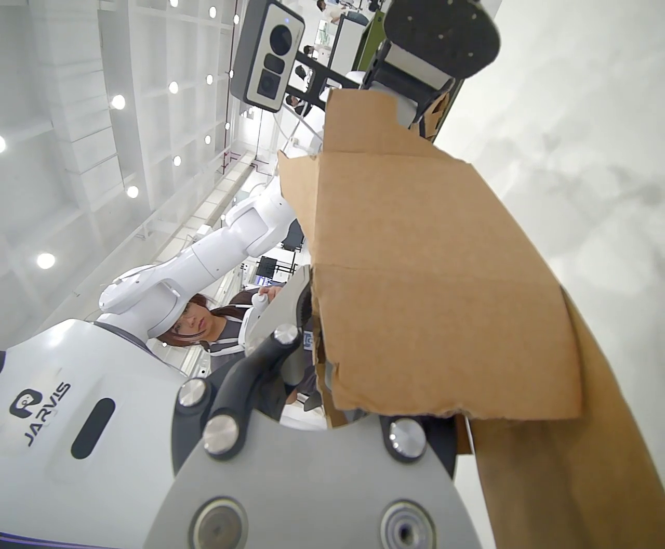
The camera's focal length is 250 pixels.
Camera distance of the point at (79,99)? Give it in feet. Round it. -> 11 feet
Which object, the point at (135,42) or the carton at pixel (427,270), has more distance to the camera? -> the point at (135,42)
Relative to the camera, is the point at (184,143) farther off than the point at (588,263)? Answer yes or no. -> yes
